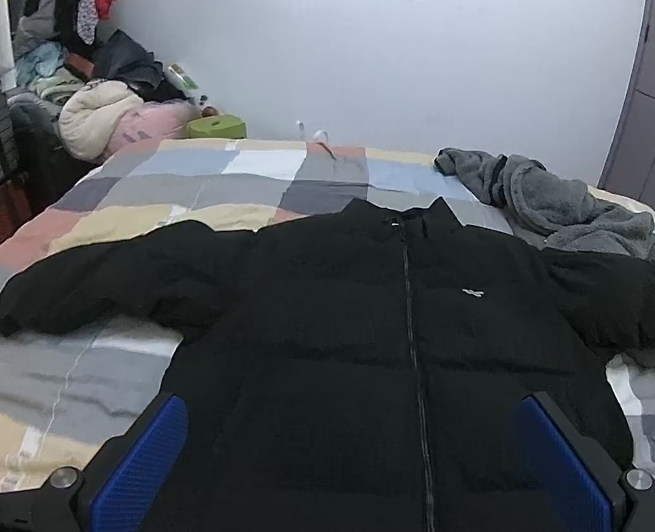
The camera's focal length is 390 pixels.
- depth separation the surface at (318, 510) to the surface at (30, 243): 36.1 cm
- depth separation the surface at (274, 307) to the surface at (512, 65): 110.3 cm
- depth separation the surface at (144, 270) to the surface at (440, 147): 143.6 cm
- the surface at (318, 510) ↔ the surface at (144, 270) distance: 37.1 cm
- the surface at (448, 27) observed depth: 154.9 cm
